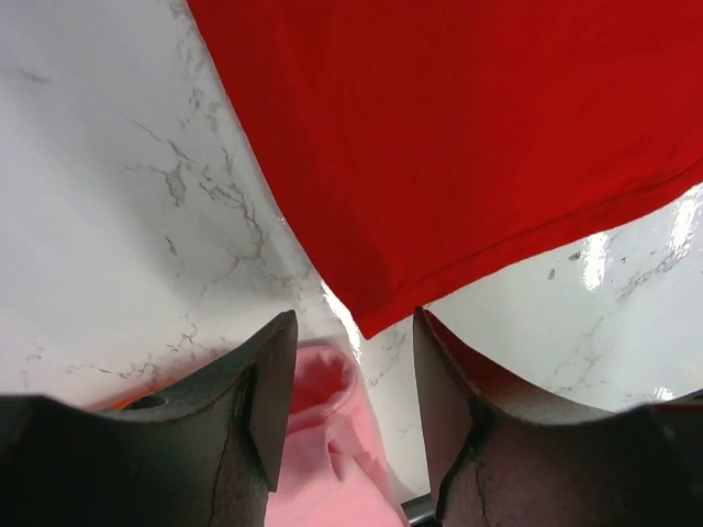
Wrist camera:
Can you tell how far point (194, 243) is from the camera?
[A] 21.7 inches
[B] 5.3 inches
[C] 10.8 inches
B
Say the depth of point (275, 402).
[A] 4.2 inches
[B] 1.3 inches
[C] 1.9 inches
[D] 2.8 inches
A
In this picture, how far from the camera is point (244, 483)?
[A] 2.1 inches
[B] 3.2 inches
B
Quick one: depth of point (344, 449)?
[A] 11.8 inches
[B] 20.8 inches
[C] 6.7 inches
C
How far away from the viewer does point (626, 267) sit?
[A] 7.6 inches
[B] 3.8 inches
A
